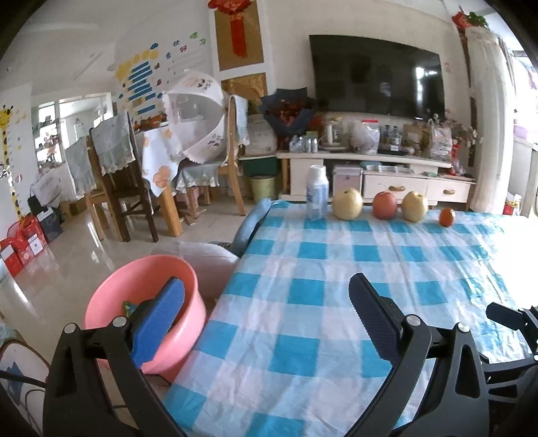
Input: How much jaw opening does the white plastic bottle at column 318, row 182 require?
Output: 5.3 cm
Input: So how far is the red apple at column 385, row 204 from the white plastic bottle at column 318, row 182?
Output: 18.7 cm
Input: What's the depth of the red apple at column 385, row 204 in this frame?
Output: 46.1 cm
